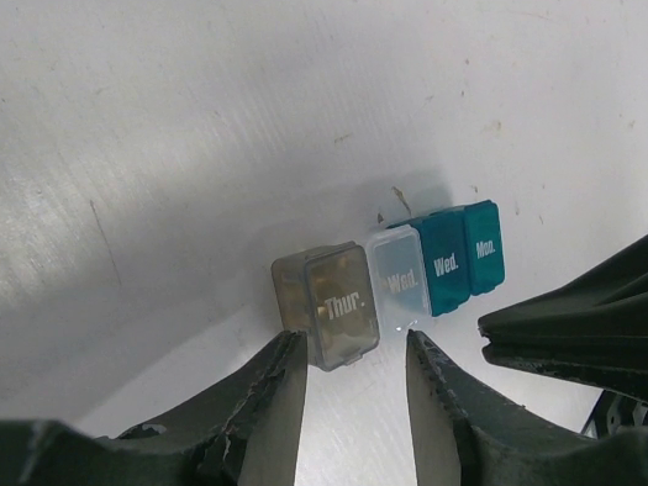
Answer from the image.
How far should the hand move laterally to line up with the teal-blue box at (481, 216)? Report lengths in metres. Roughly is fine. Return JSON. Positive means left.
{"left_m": -0.05}
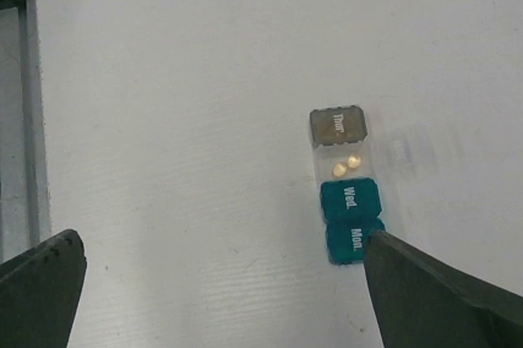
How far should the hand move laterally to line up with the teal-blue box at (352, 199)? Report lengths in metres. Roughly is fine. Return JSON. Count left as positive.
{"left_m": -0.09}
